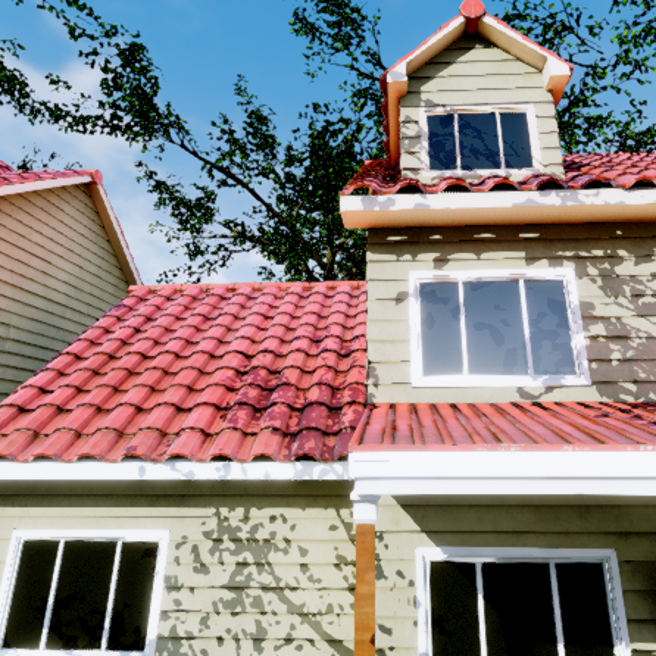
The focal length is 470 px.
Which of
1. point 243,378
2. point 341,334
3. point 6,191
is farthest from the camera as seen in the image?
point 6,191

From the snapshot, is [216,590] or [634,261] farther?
[216,590]

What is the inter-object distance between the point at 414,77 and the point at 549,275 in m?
3.42

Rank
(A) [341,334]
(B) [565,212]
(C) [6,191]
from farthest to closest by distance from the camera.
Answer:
(C) [6,191] → (A) [341,334] → (B) [565,212]

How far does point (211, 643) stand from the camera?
602 cm

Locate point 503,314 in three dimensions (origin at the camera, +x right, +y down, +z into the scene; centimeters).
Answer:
(211, -18, 545)

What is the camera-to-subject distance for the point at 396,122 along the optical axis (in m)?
6.87

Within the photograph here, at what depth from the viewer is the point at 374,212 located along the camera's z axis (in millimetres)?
5471

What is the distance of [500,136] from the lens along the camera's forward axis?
19.5ft

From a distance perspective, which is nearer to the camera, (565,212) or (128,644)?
(565,212)

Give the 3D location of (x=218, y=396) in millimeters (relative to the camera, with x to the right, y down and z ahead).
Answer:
(-1479, 908, 6874)

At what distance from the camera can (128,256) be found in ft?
42.8

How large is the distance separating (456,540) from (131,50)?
68.6 ft

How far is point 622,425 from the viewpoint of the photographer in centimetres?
379

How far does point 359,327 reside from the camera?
813cm

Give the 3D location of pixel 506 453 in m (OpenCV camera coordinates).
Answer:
(1.23, 0.85, 3.20)

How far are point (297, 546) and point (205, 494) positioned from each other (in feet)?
4.38

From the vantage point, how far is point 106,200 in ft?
39.4

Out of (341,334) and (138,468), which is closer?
(138,468)

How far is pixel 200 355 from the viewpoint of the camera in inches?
308

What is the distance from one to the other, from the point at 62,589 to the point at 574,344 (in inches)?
268

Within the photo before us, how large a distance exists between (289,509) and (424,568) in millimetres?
1893

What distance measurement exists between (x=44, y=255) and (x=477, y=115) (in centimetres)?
924
